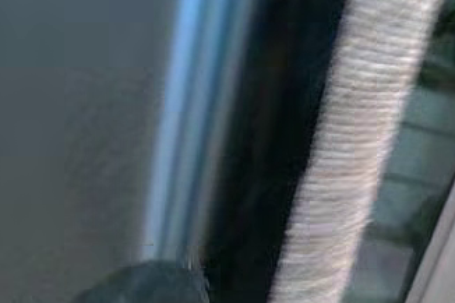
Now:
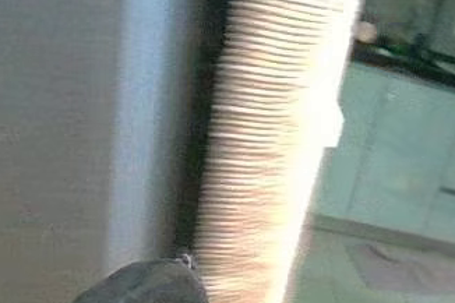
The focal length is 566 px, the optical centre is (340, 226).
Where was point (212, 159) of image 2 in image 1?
moved
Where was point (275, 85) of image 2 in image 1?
moved
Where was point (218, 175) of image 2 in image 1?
moved
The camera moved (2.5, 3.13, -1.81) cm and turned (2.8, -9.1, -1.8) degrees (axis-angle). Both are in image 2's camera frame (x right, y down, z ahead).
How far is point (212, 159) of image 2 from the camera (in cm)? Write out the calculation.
Same point in image 1: it moved, so can't triangulate
Depth by eye ≈ 11.6 cm
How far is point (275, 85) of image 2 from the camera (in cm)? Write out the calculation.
Same point in image 1: it moved, so can't triangulate
Depth by eye ≈ 11.1 cm
